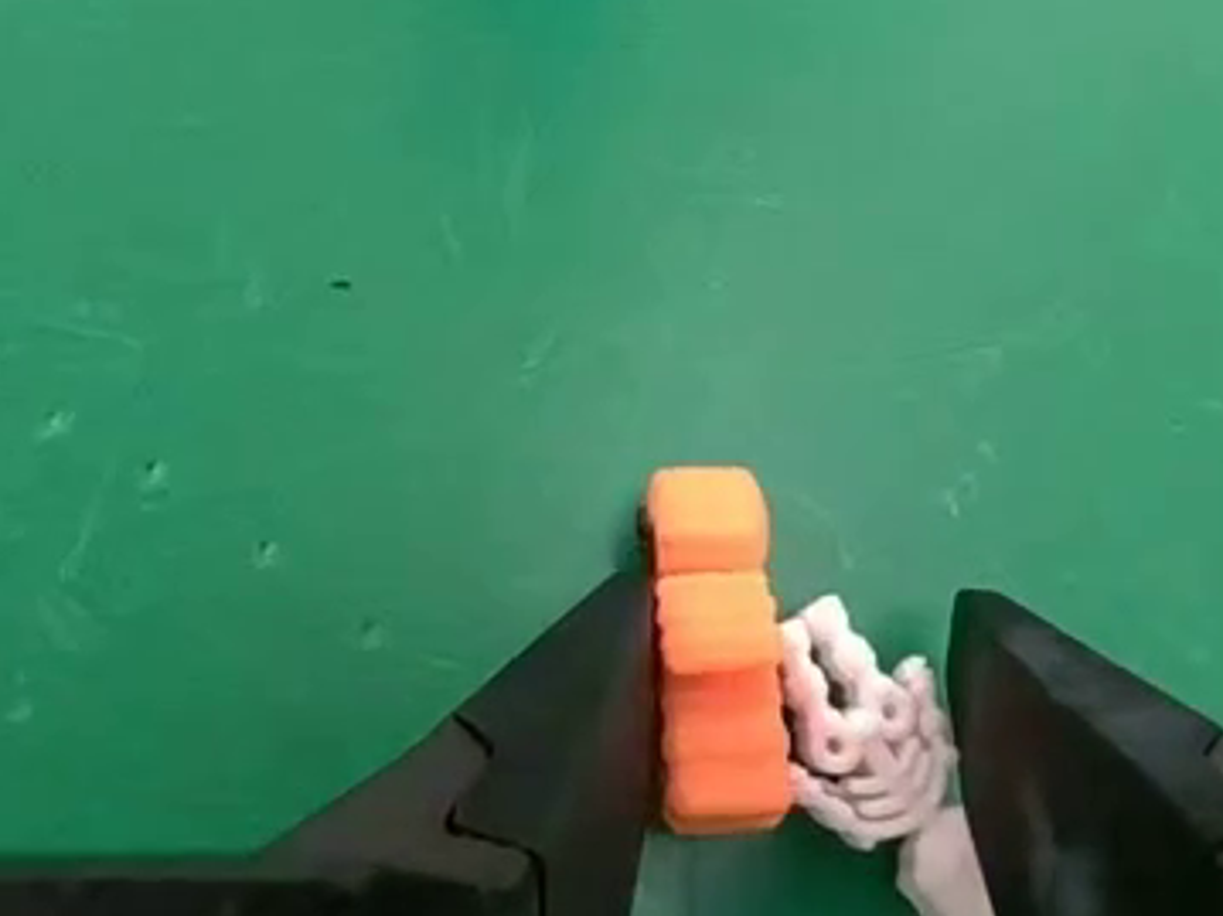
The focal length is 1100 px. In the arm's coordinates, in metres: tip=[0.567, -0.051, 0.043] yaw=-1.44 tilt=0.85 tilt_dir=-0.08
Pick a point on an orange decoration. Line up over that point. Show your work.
Orange decoration: at (710, 652)
Where the gripper would land: (784, 637)
Gap right in the image ≈ -0.009 m
Gap up in the image ≈ -0.004 m
Image right, in the arm's axes = (cos(yaw), sin(yaw)) = (cos(-1.44), sin(-1.44)) = (0.130, -0.991)
Image up, in the arm's axes = (-sin(yaw), cos(yaw)) = (0.991, 0.130)
Move = gap right × image right + gap up × image up = -0.009 × (0.130, -0.991) + (-0.004) × (0.991, 0.130) = (-0.005, 0.008) m
Target = tip + move = (0.567, -0.051) + (-0.005, 0.008) = (0.562, -0.043) m
Distance to move = √((-0.005)² + 0.008²) = 0.009 m
Lined up before moving (within 0.02 m)? 0.009 < 0.02, so yes
